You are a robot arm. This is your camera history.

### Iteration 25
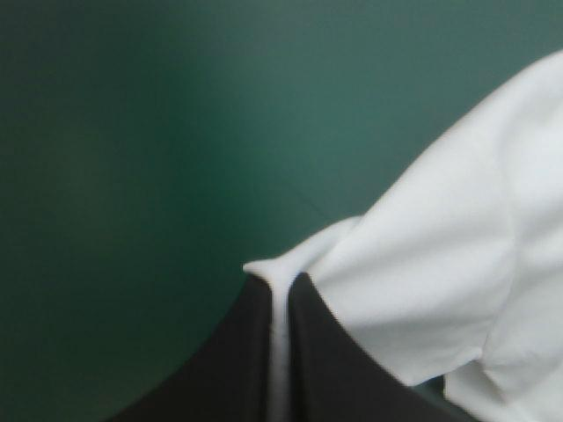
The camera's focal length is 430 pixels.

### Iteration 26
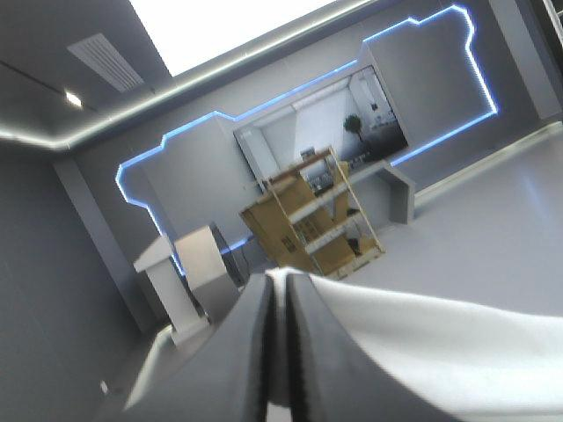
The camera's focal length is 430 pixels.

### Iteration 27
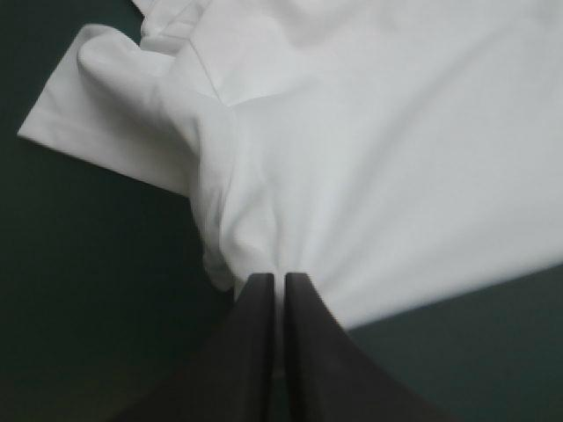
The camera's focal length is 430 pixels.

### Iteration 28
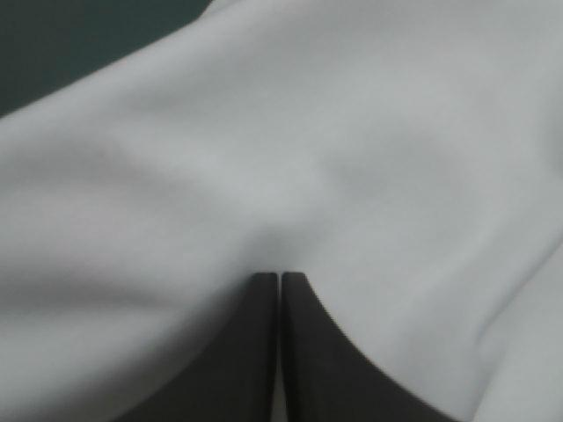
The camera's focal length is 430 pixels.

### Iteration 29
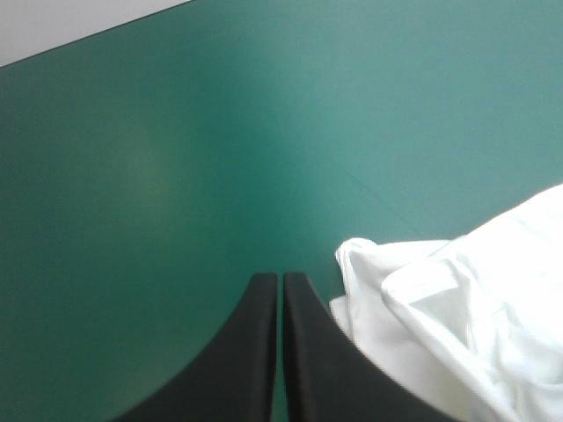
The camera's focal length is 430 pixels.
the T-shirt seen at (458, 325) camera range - 0.337 meters
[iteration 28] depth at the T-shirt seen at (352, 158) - 0.136 meters
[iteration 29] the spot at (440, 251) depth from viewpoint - 0.352 meters
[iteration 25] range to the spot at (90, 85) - 0.371 meters
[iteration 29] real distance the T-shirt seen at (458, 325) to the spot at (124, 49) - 0.422 meters
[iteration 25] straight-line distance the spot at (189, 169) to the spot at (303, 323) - 0.273 meters
